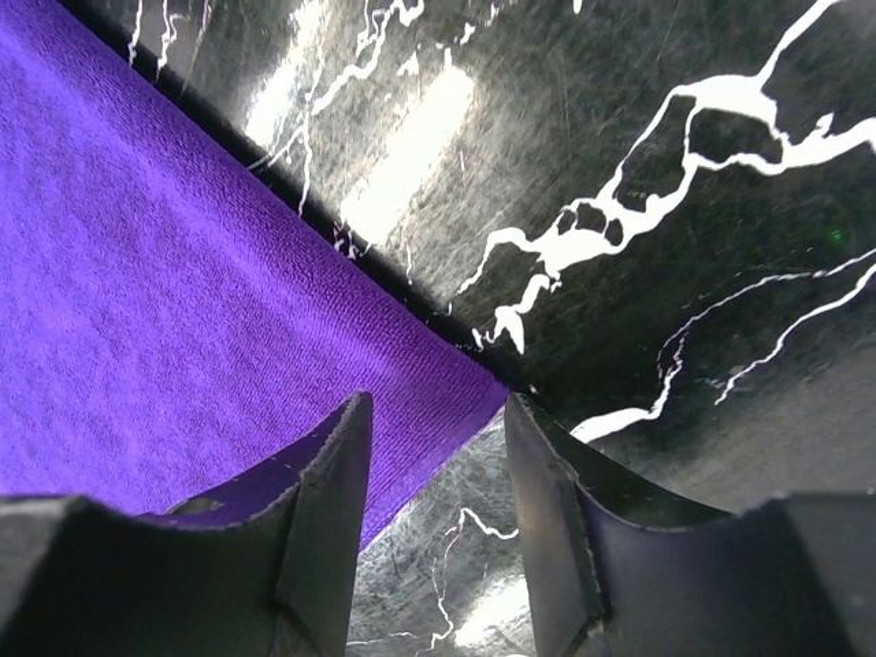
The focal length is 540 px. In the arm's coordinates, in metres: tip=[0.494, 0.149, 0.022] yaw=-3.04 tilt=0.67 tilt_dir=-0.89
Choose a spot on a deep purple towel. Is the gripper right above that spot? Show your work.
Deep purple towel: at (184, 325)
Spot straight below the gripper: (449, 391)
Gap right in the image ≈ -0.104 m
Gap up in the image ≈ 0.008 m
Image right, in the arm's axes = (cos(yaw), sin(yaw)) = (cos(-3.04), sin(-3.04)) = (-0.995, -0.101)
Image up, in the arm's axes = (-sin(yaw), cos(yaw)) = (0.101, -0.995)
Move = gap right × image right + gap up × image up = -0.104 × (-0.995, -0.101) + 0.008 × (0.101, -0.995) = (0.104, 0.003) m
Goal = tip + move = (0.494, 0.149) + (0.104, 0.003) = (0.598, 0.152) m
Length of the move = √(0.104² + 0.003²) = 0.104 m
Lined up (within 0.02 m)? 0.104 ≥ 0.02, so no
